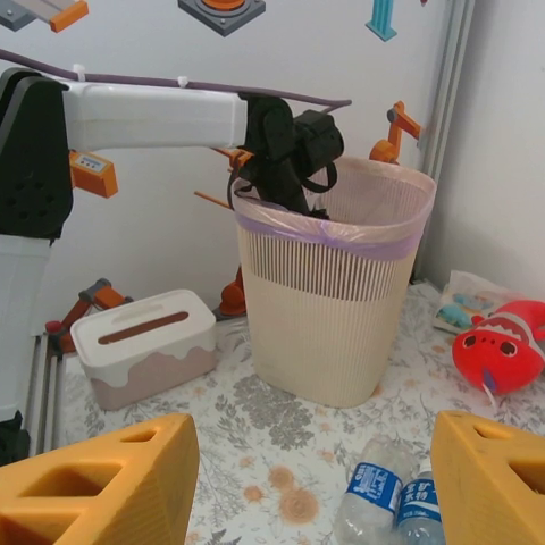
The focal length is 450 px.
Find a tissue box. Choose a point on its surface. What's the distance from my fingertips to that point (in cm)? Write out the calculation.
Where the fingertips would meet: pixel (315, 434), depth: about 9.4 cm
Tissue box: pixel (141, 341), depth: about 62.3 cm
Ahead = object depth - fingertip depth = 62.3 - 9.4 = 52.9 cm
Right of the fingertips: about -23.9 cm
Down from the fingertips: about 6.3 cm
Total distance = sqrt(ahead^2 + right^2 + down^2) = sqrt(52.9^2 + (-23.9)^2 + 6.3^2) = 58.4 cm
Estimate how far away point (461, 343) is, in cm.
69.4
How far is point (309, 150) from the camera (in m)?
0.540
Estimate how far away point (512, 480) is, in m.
0.064
